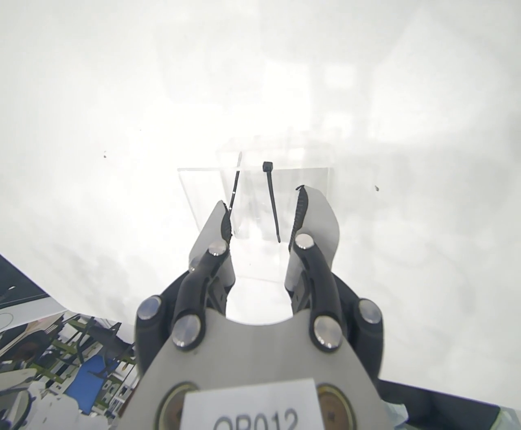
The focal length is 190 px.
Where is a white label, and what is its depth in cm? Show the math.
Pixel: (277, 405)
Edges: (184, 404), (318, 404)
Apparent span = 318 - 184 = 134 px
Actual span ≈ 3.3 cm
Depth = focal length · actual span / apparent span = 190 · 3.3 / 134 = 4.7 cm
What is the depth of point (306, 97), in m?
0.110
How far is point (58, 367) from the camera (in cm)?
261.1
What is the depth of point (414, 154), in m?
0.110
